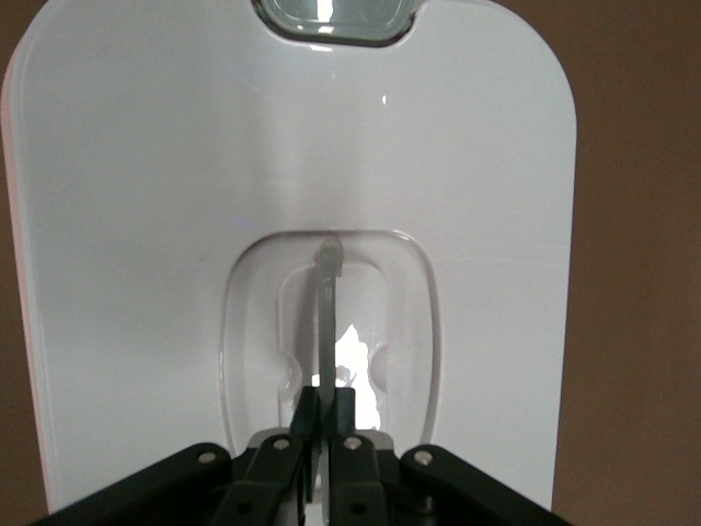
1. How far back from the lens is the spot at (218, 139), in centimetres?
approximately 16.2 centimetres
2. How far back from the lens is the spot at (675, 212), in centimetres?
approximately 40.7 centimetres
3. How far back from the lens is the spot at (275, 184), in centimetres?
approximately 16.7 centimetres
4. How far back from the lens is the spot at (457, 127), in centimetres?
approximately 17.6 centimetres
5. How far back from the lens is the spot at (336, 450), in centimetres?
approximately 11.7 centimetres
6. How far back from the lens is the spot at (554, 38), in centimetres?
approximately 35.0 centimetres
